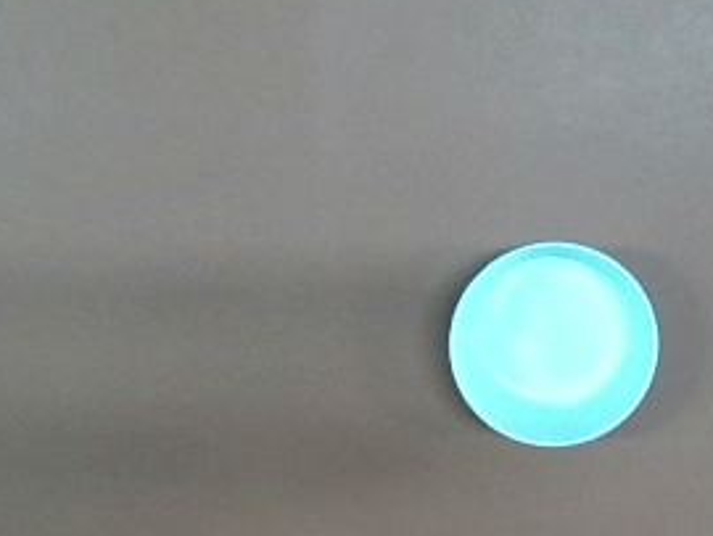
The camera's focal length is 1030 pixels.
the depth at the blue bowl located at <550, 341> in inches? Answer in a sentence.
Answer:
The blue bowl located at <550, 341> lies at roughly 23.8 inches from the camera.
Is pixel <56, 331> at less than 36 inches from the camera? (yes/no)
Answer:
Yes.
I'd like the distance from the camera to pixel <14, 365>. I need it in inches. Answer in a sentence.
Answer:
In this image, the depth of pixel <14, 365> is roughly 26.8 inches.
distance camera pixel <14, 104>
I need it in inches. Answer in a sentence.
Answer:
By my estimate, pixel <14, 104> is 25.9 inches from the camera.
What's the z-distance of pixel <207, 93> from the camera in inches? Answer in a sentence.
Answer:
In this image, the depth of pixel <207, 93> is roughly 25.1 inches.
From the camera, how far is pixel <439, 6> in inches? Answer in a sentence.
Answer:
In this image, the depth of pixel <439, 6> is roughly 23.9 inches.
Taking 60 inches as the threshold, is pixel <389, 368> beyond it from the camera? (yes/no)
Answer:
No.
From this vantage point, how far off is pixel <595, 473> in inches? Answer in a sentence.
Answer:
Pixel <595, 473> lies at roughly 24.6 inches from the camera.
